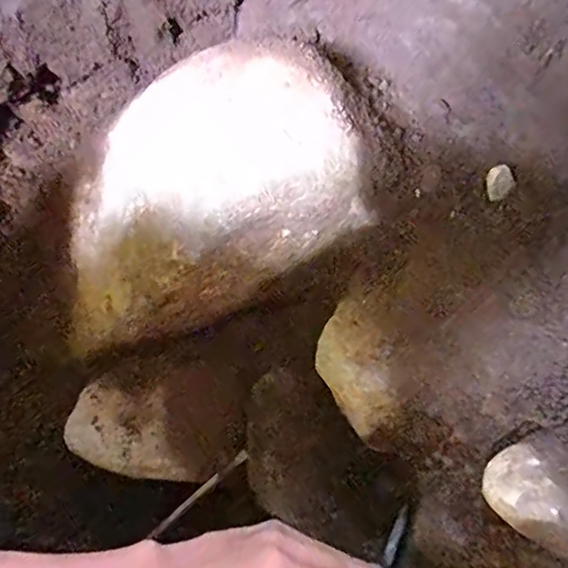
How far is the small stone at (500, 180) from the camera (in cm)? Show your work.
Edges: (499, 164), (499, 201)
Physical size ≈ 3.1 cm
Size in the image = 201 − 164 = 37 px
Focal length ≈ 520 px
Depth = focal length × physical size / size in the image = 520 × 3.1 / 37 = 43.6 cm
